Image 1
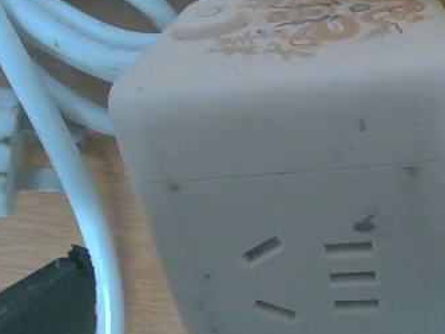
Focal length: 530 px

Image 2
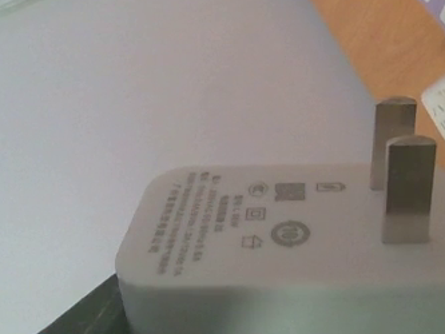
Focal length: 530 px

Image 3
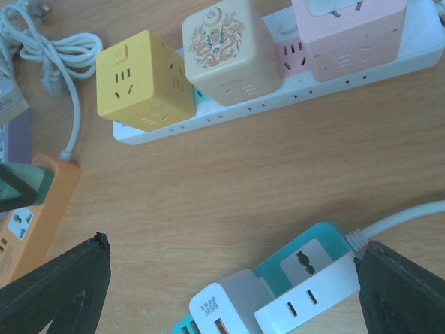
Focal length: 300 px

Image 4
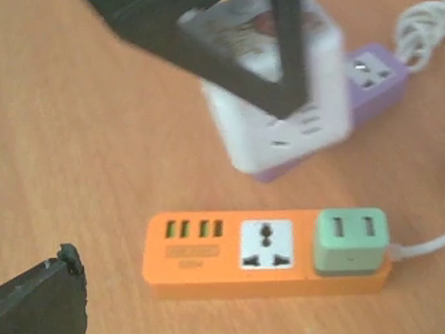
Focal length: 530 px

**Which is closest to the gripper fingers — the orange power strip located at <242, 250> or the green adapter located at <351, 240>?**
My pick is the green adapter.

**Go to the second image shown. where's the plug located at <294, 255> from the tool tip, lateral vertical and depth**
2 mm to the left, 22 mm up and 15 mm back from the fingertips.

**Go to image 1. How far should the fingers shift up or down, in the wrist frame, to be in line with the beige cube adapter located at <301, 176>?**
I'd say 29 mm up.

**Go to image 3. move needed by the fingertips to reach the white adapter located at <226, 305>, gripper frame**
To get to the white adapter located at <226, 305>: 4 mm to the left, 83 mm down and 44 mm forward.

